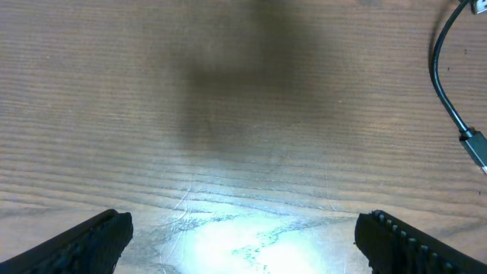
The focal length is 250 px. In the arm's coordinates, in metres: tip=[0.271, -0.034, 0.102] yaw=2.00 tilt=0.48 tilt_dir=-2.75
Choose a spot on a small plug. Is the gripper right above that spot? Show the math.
Small plug: pixel (474, 143)
Going straight down, the gripper lands at: (241, 180)
Gap right in the image ≈ 0.195 m
Gap up in the image ≈ 0.033 m
Image right, in the arm's axes = (cos(yaw), sin(yaw)) = (cos(2.00), sin(2.00)) = (-0.416, 0.909)
Image up, in the arm's axes = (-sin(yaw), cos(yaw)) = (-0.909, -0.416)
Move = gap right · image right + gap up · image up = 0.195 · (-0.416, 0.909) + 0.033 · (-0.909, -0.416) = (-0.111, 0.164) m
Goal = tip + move = (0.271, -0.034) + (-0.111, 0.164) = (0.160, 0.130) m
Length of the move = √((-0.111)² + 0.164²) = 0.198 m
Lined up (within 0.02 m)? 0.198 ≥ 0.02, so no
